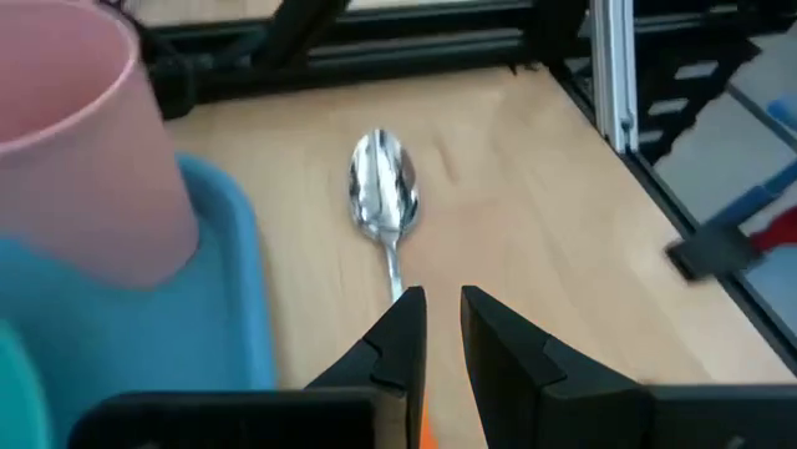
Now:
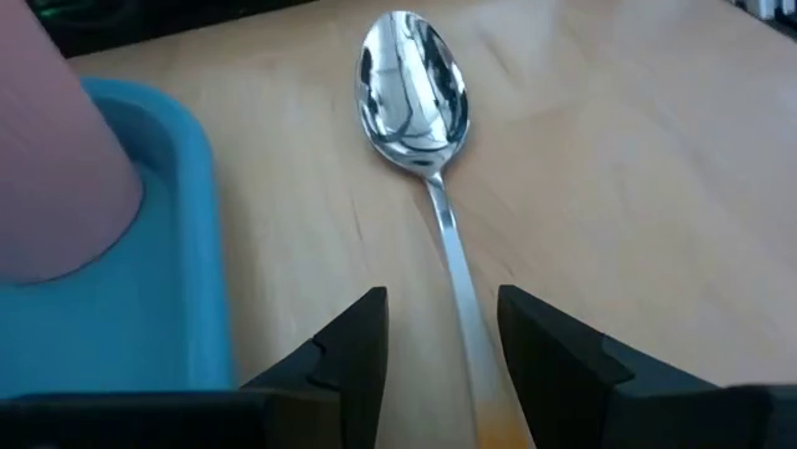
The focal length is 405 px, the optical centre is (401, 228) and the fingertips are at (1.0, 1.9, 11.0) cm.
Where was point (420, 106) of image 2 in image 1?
[387, 201]
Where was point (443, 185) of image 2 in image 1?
[396, 251]
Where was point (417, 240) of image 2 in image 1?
[377, 289]
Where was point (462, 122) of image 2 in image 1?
[412, 213]
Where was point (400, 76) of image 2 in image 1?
[376, 177]
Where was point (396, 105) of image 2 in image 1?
[372, 197]
